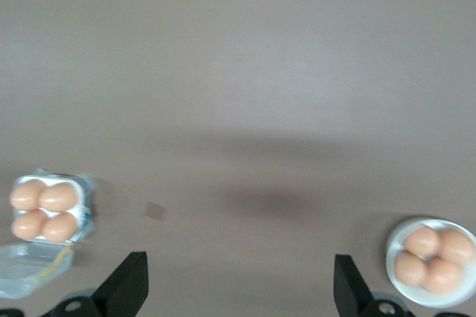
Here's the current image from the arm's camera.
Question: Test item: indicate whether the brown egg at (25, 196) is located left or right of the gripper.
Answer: left

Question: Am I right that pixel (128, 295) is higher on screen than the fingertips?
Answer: no

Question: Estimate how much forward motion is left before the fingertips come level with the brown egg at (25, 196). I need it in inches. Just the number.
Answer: 10.9

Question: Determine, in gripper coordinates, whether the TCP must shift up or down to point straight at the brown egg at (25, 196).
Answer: down

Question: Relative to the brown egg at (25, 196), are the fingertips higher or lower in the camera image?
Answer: lower

